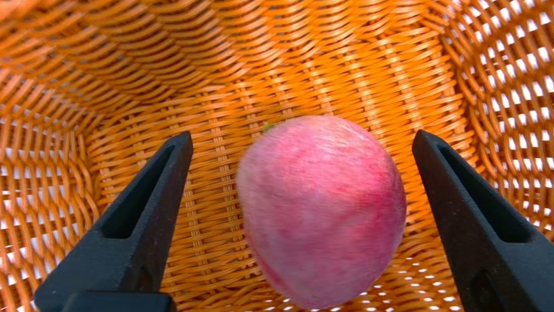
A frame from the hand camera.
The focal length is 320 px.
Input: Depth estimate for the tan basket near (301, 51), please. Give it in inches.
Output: 7.1in
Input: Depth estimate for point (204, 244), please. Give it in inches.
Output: 7.2in
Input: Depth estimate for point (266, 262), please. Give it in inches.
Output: 5.2in
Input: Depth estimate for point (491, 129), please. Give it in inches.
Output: 6.7in
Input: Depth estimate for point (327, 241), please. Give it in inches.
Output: 4.7in
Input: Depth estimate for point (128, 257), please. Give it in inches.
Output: 2.7in
